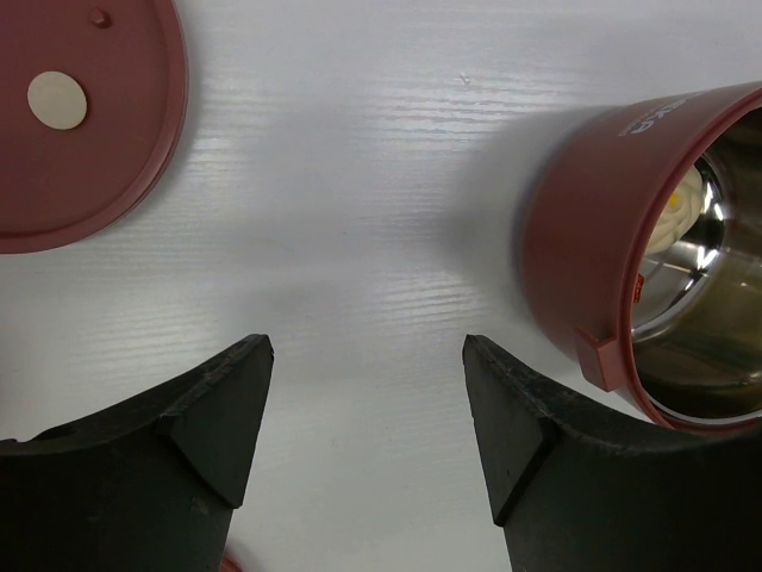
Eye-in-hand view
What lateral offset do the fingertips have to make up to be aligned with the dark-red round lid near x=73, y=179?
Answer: Left 121 millimeters.
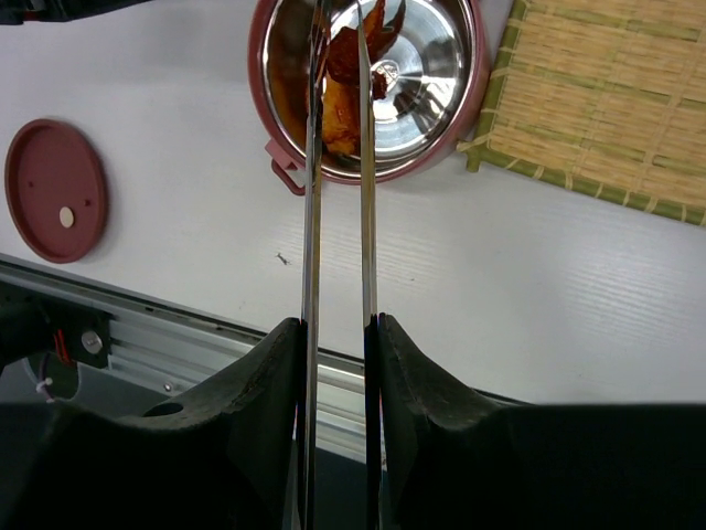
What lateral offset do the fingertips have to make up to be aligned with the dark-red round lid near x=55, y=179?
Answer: Left 302 millimeters.
